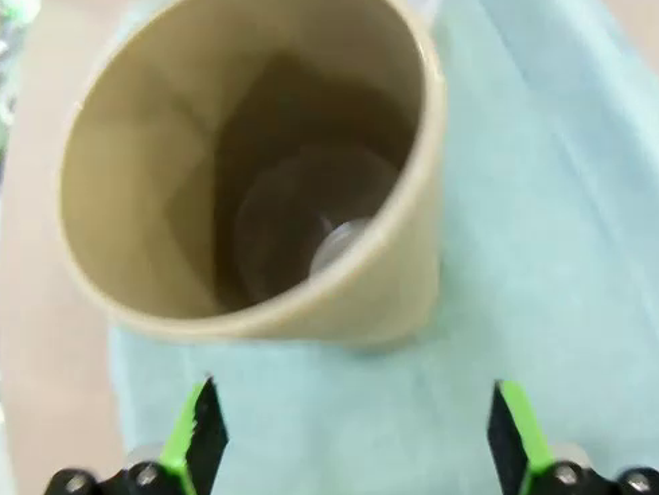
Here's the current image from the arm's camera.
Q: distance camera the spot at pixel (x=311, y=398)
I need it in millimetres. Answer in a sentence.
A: The depth of the spot at pixel (x=311, y=398) is 228mm.
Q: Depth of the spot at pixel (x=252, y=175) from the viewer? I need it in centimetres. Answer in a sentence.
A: Relative to the camera, the spot at pixel (x=252, y=175) sits at a depth of 16.9cm.
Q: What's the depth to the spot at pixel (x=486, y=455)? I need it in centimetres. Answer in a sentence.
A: The distance from the camera to the spot at pixel (x=486, y=455) is 19.7cm.
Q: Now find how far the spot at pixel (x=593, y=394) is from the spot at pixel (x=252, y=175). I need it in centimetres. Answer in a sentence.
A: The direct distance between the spot at pixel (x=252, y=175) and the spot at pixel (x=593, y=394) works out to 17.1cm.
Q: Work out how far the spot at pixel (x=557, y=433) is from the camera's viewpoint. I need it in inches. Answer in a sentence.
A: Seen from the camera, the spot at pixel (x=557, y=433) lies at a depth of 7.4in.
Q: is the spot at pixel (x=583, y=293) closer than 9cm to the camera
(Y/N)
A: N
